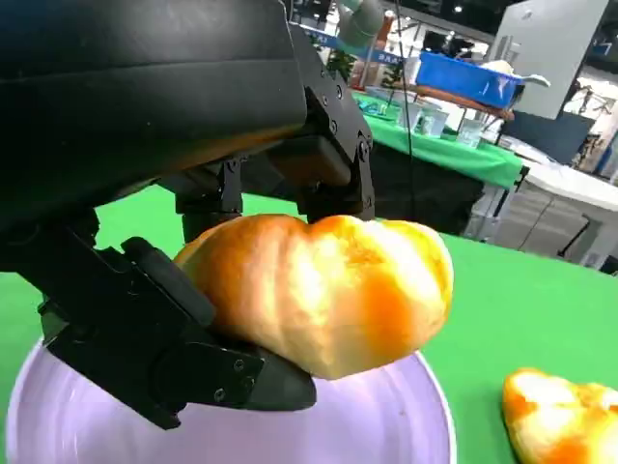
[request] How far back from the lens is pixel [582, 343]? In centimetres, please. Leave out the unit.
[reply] 33.8
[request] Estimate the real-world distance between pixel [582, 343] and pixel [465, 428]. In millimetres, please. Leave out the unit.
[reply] 201
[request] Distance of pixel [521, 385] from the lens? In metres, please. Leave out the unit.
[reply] 0.217
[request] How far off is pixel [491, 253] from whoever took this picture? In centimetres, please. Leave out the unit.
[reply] 50.3
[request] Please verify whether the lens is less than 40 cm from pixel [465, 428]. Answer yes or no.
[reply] Yes
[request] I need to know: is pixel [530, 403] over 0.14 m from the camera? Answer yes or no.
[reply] Yes
